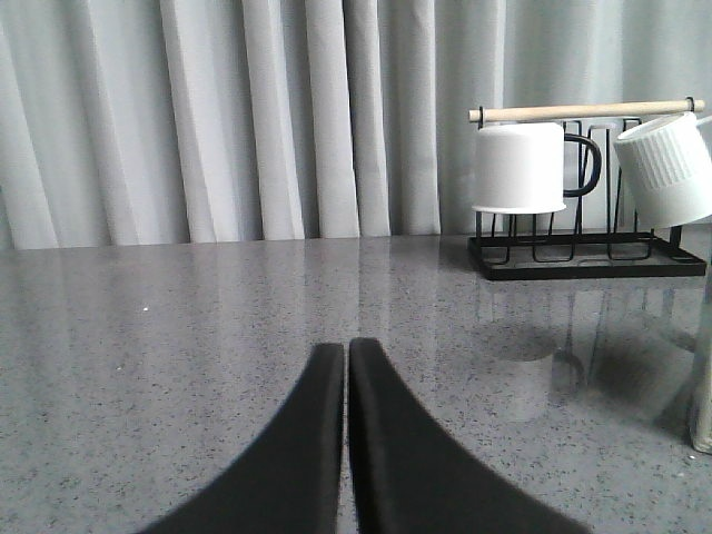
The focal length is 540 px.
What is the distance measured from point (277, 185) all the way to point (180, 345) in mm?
355

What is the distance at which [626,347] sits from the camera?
43.7 centimetres

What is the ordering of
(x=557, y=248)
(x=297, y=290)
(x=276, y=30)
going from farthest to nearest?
(x=276, y=30) → (x=557, y=248) → (x=297, y=290)

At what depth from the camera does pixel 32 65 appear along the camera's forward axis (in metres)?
0.742

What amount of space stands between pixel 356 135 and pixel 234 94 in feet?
0.590

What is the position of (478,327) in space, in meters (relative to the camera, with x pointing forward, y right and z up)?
(0.482, 0.108, -0.075)

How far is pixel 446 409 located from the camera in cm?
36.0

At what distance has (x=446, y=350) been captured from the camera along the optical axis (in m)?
0.440

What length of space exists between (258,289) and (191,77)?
1.063 ft

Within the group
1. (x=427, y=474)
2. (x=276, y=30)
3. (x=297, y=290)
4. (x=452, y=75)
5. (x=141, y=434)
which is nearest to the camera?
(x=427, y=474)

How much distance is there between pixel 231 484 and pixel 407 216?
76.0cm

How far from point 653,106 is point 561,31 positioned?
0.654 ft

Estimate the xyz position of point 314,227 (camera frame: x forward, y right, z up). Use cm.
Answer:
(81.9, -6.4, 2.2)

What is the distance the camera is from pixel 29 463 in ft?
1.064

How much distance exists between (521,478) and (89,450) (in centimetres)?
25.3

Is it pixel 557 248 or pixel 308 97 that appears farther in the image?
pixel 308 97

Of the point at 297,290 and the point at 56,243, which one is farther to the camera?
the point at 56,243

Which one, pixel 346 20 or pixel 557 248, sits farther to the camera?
pixel 346 20

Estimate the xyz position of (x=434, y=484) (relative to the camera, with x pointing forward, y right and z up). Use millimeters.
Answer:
(66, 9, -29)

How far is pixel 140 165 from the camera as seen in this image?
2.540 feet

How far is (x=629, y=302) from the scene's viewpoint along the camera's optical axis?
525 mm

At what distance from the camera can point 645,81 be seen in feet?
2.424

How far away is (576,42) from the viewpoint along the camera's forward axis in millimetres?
739
